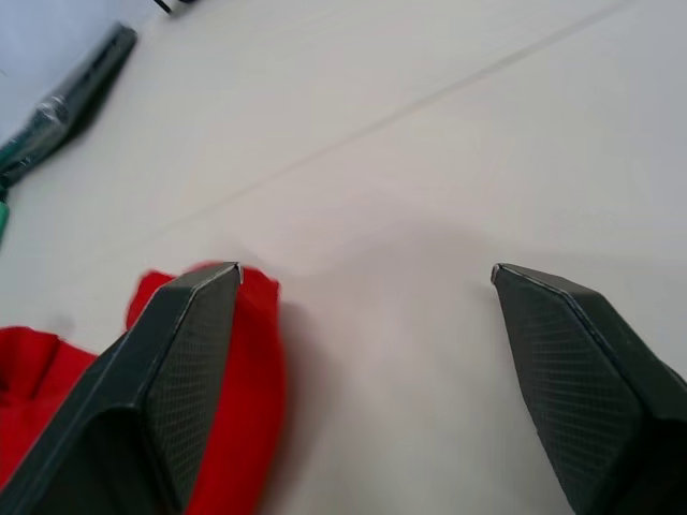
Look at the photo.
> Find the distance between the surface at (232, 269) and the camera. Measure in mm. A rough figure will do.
~97 mm
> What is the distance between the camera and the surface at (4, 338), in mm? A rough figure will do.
~215 mm
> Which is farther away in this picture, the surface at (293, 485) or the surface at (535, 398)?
the surface at (293, 485)
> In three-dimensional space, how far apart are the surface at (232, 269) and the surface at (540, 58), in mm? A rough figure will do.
~143 mm
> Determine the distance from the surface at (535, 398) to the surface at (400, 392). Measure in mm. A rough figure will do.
~43 mm
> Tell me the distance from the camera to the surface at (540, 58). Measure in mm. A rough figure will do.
~160 mm
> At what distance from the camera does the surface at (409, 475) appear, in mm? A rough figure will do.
~101 mm
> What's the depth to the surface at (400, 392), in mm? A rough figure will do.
~116 mm
